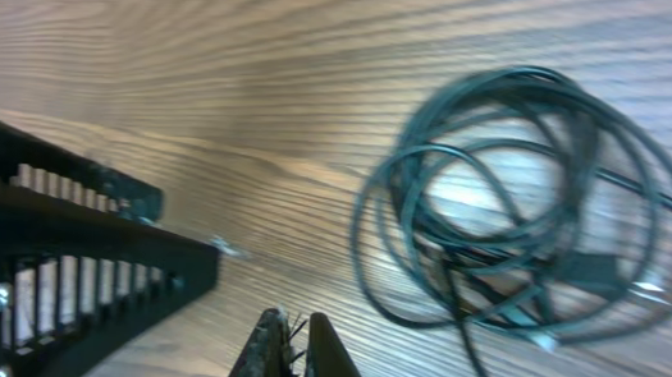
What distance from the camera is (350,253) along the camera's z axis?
0.274 m

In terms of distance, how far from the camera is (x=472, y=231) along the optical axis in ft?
0.809

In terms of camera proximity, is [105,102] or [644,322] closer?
[644,322]

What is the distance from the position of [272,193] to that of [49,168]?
0.158m

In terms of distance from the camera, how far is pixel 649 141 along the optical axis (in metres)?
0.218

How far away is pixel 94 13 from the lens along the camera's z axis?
0.400m

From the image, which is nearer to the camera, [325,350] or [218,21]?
[325,350]

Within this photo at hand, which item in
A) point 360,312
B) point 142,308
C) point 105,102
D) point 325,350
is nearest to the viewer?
point 325,350

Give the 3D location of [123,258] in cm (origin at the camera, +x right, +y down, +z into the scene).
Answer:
(-5.8, 1.9, 10.9)

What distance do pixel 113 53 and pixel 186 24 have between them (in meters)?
0.093

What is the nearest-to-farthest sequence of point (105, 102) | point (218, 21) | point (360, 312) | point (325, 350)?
point (325, 350) → point (360, 312) → point (218, 21) → point (105, 102)

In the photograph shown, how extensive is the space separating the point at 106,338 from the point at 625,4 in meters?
0.282

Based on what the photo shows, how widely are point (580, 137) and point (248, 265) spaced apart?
0.736 ft

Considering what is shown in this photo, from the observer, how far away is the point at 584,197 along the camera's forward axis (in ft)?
0.745

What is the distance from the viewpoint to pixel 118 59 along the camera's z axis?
37.9 cm

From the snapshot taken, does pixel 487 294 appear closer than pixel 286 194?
Yes

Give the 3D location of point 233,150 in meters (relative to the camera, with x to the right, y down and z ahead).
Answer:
(-0.080, -0.030, 0.317)

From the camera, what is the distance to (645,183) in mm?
216

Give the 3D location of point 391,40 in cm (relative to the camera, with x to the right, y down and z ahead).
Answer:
(3.6, -9.8, 27.5)

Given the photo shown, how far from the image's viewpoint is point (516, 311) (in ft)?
0.765

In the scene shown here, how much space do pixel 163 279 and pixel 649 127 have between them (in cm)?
23.8

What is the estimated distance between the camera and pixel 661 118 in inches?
8.56

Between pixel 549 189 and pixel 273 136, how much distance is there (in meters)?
0.182
